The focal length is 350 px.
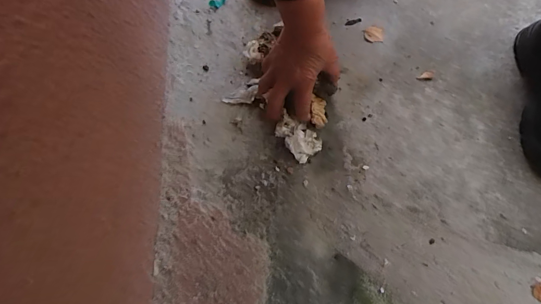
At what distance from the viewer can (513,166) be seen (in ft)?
1.568

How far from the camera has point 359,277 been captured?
1.505 ft

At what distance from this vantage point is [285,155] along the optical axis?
20.39 inches

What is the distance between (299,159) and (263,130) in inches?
2.87

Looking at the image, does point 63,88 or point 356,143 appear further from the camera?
point 356,143

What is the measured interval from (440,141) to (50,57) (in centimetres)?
48.2

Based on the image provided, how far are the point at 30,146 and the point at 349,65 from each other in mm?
444

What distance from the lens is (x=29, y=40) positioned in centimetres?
27.9

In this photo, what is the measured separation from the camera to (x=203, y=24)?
0.592 m

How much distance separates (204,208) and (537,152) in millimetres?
464

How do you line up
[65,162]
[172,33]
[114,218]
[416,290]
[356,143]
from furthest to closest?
[172,33] → [356,143] → [416,290] → [114,218] → [65,162]

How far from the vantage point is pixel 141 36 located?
47.5 cm

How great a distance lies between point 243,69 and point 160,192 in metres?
0.231

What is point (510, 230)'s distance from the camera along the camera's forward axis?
45.3 cm

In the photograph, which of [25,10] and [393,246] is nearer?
[25,10]

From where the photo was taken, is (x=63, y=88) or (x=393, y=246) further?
(x=393, y=246)

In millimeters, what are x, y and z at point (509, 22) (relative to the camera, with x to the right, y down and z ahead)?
(401, -217, 550)

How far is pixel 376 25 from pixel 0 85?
517 millimetres

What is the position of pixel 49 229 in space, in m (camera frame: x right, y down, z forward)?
(-0.168, 0.059, 0.283)

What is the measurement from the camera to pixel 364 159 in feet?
1.660

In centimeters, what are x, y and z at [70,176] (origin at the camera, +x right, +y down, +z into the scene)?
(-16.8, 2.0, 31.2)

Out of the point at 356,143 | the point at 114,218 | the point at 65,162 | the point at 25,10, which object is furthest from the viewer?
the point at 356,143

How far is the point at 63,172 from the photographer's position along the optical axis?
0.304 meters
